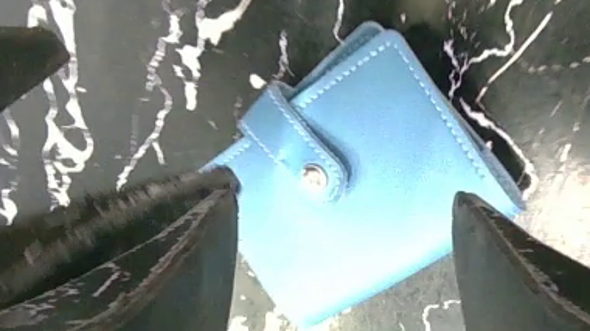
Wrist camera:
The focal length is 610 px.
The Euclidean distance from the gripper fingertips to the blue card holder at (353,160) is 58 mm.
